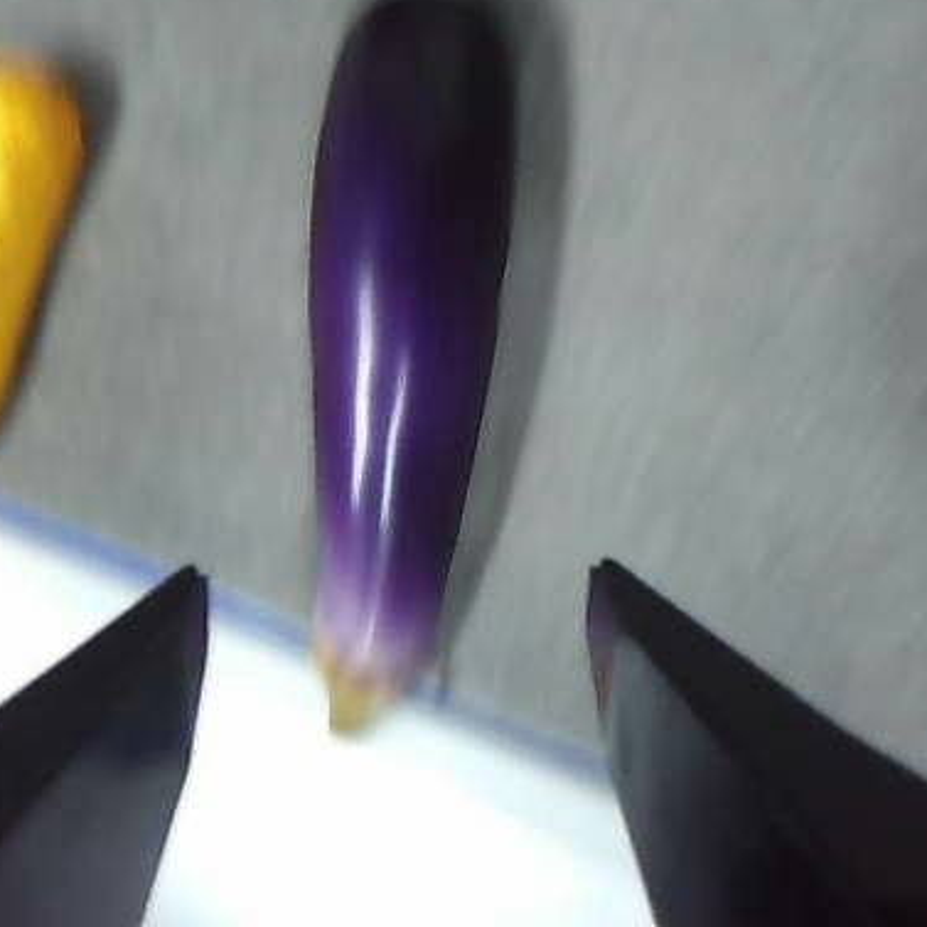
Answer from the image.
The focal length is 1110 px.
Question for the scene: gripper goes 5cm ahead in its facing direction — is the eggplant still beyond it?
yes
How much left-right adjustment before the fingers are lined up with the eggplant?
About 0.2cm to the right.
